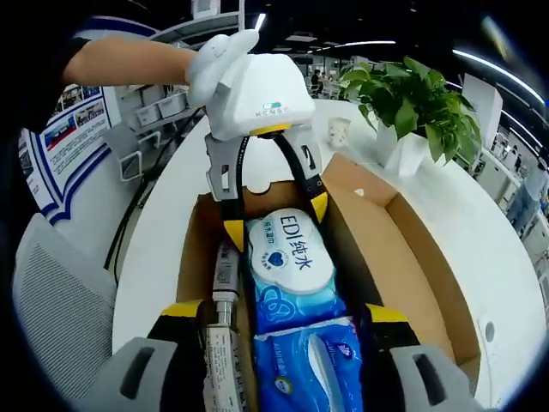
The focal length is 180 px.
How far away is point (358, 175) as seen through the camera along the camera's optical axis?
228 millimetres

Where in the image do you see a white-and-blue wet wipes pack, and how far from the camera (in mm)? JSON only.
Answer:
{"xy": [287, 253], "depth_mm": 169}

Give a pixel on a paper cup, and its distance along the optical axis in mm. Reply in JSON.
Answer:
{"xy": [341, 131], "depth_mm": 463}

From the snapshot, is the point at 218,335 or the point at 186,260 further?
the point at 186,260

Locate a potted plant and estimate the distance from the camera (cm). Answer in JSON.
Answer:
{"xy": [412, 103], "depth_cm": 23.4}

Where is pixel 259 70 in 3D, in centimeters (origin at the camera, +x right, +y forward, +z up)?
(-1.4, 7.6, 8.5)

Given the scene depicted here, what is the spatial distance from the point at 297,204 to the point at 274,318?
0.461 feet

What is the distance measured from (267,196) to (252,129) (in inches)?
4.99

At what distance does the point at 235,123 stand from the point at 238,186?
89 millimetres

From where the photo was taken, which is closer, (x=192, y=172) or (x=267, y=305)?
(x=267, y=305)

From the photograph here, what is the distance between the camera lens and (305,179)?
0.178m

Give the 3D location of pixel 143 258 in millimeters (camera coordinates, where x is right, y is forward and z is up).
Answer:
(-238, 236, -65)

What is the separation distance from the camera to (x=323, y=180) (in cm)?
21.1

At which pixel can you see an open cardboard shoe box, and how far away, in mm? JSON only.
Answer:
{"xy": [352, 184], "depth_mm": 237}

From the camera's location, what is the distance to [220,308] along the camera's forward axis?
0.168 m

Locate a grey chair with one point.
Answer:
(51,292)

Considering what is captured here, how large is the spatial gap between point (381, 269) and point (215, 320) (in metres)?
0.174

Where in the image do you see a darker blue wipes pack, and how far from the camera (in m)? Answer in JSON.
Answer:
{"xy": [313, 364], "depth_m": 0.104}

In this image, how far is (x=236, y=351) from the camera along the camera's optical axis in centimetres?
12.6

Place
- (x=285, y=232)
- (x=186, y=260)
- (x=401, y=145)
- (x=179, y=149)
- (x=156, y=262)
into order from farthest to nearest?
(x=179, y=149)
(x=401, y=145)
(x=156, y=262)
(x=285, y=232)
(x=186, y=260)

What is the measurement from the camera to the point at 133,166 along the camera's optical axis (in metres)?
1.285

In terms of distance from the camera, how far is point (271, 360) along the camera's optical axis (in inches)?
4.55

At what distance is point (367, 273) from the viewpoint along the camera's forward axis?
5.17 inches
